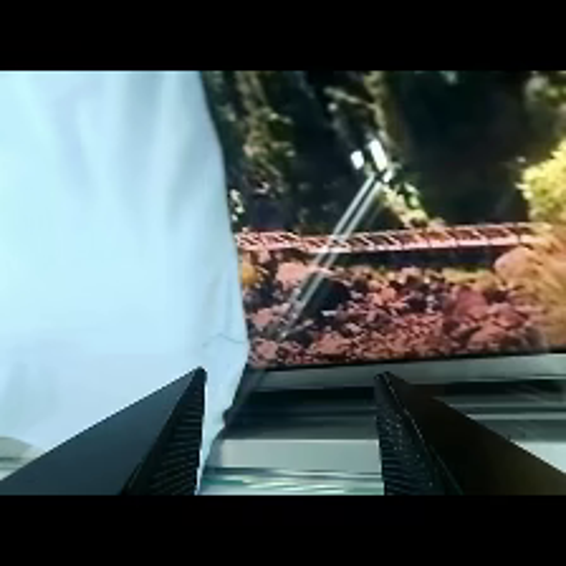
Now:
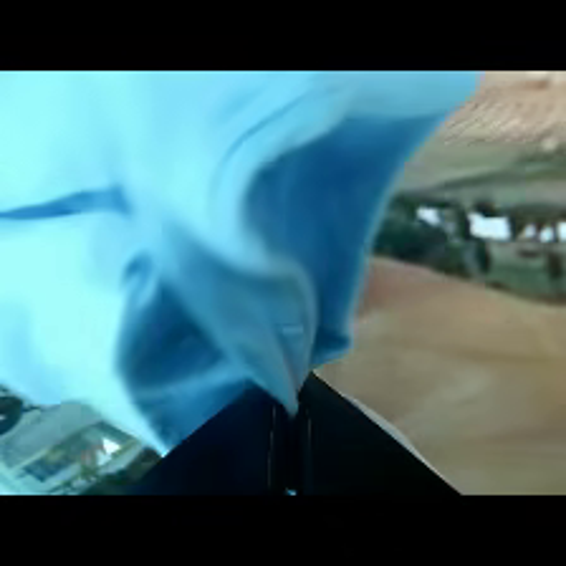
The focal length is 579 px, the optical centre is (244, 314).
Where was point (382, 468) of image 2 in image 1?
on the gripper
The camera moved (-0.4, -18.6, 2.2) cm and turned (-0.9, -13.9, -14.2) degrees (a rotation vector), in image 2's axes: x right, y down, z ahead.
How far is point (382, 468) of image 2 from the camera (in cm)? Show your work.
Same point in image 1: it moves with the camera, so can't triangulate
Estimated depth ≈ 10.9 cm
